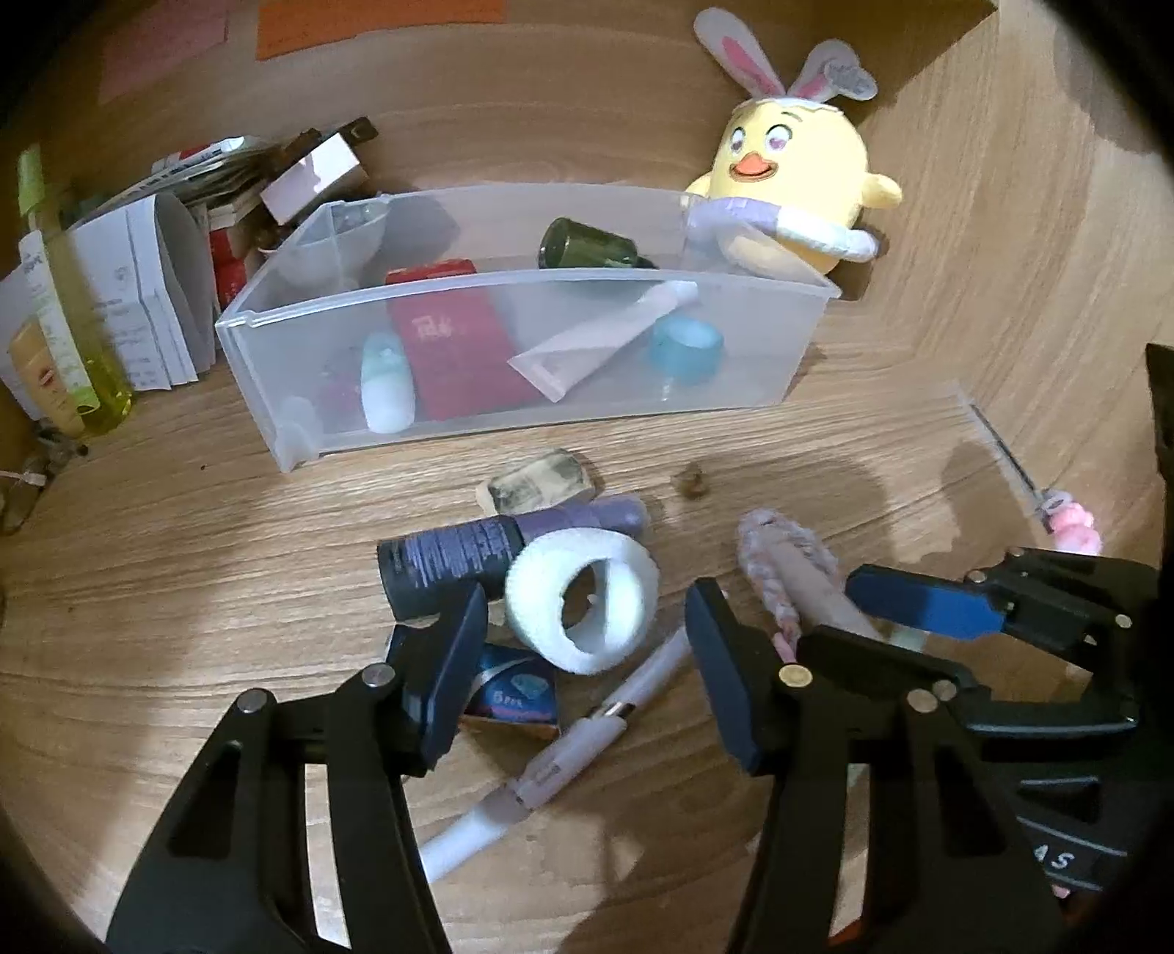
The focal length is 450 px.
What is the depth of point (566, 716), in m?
0.119
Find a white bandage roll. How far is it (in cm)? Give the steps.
Pixel: (617, 621)
Edge pixels: (548, 660), (612, 531)
Span in the image = sqrt((612 - 548)^2 + (660 - 531)^2) = 144 px
True span: about 3.7 cm
Distance = focal length * true span / span in the image = 450 * 3.7 / 144 = 11.6 cm
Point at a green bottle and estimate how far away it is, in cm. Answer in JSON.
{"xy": [572, 243], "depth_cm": 24.6}
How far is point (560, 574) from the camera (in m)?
0.108
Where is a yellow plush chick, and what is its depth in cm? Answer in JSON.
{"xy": [789, 153], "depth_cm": 25.7}
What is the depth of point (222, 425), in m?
0.186
